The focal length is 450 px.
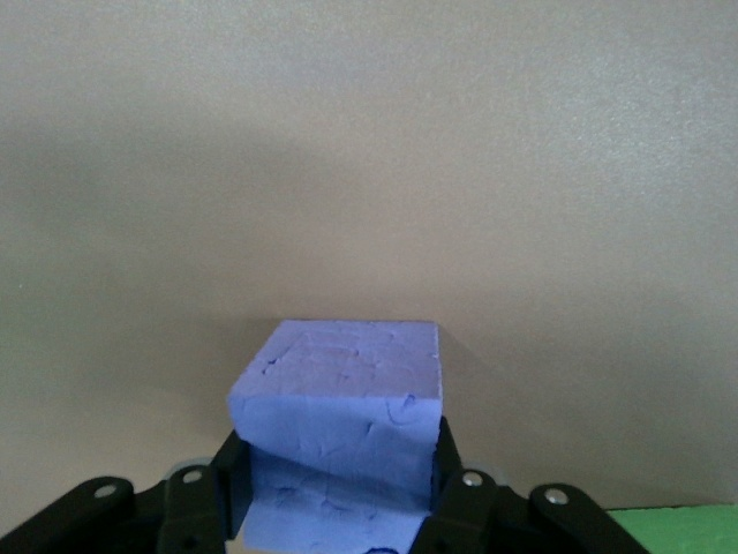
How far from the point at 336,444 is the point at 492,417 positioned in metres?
0.08

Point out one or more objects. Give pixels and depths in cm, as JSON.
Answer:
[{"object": "purple block", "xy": [346, 381], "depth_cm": 13.3}]

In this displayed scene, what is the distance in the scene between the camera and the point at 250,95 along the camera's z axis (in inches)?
6.19

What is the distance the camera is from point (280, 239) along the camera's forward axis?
17.1 cm

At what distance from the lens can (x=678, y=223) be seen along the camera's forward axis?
6.16 inches

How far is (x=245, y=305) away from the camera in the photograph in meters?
0.18

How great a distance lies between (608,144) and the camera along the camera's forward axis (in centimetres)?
15.1

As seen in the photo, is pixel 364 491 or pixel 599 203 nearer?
pixel 364 491

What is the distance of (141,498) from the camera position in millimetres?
113

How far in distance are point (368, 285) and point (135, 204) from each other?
0.314 feet

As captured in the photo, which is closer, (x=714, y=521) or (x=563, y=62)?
(x=563, y=62)

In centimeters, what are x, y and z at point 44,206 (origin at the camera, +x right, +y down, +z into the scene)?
(-13.0, -3.0, 17.6)

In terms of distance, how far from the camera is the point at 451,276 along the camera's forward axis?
0.555 feet

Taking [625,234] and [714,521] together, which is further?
[714,521]

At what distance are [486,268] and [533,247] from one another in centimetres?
1.8

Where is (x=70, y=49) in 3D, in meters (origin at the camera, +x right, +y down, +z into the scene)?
(-0.107, -0.083, 0.158)

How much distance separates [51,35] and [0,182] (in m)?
0.06

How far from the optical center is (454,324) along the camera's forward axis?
17.4cm
